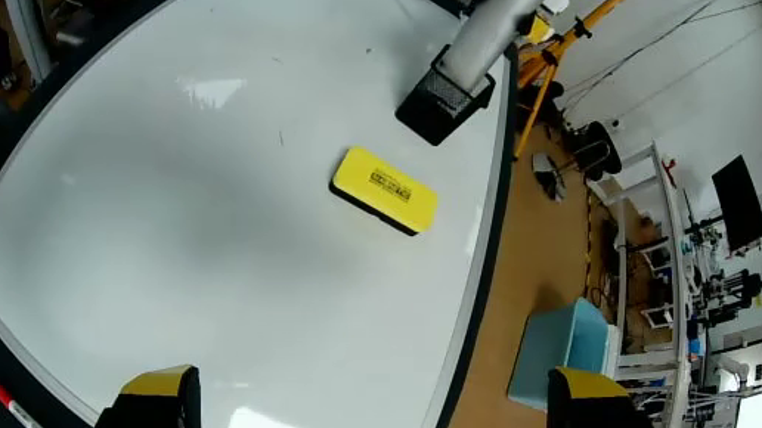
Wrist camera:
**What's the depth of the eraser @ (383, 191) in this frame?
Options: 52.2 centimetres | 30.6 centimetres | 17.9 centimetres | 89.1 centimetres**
30.6 centimetres

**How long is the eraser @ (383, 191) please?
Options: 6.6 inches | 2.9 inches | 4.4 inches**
4.4 inches

